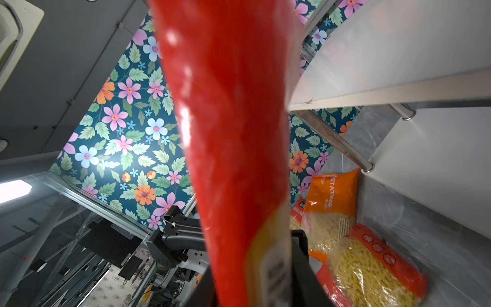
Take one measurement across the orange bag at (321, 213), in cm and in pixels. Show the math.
Actual size ≈ 16.3 cm
Edge pixels: (303, 212), (355, 215)
Size in pixels = √((355 − 303)² + (215 − 212)²) = 52 px
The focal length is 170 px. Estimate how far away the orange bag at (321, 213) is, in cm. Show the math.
Depth = focal length × actual size ÷ size in pixels = 170 × 16.3 ÷ 52 = 53.3 cm
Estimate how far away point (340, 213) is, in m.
0.486
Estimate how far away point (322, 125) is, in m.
0.422
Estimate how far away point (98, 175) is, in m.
0.720
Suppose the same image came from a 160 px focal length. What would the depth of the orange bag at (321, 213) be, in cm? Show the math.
Depth = focal length × actual size ÷ size in pixels = 160 × 16.3 ÷ 52 = 50.2 cm
